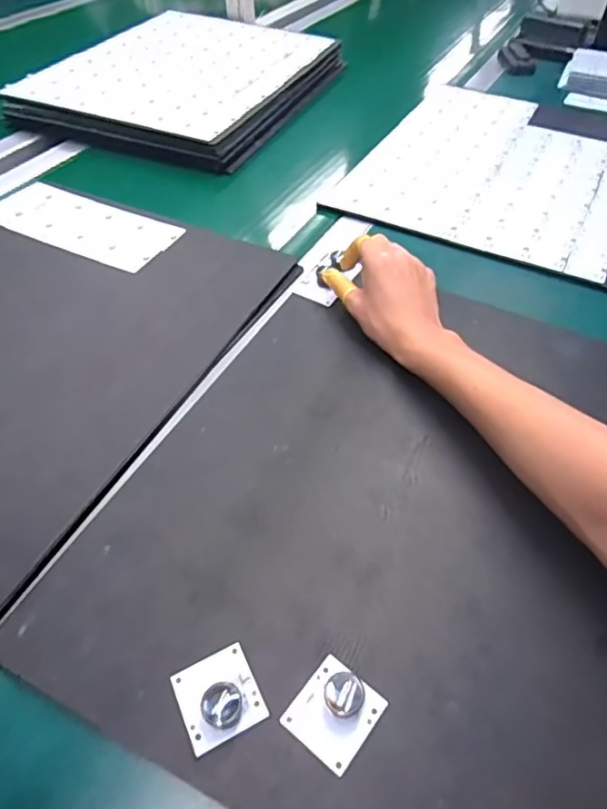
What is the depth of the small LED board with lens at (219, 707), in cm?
32.5
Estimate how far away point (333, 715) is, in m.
0.314
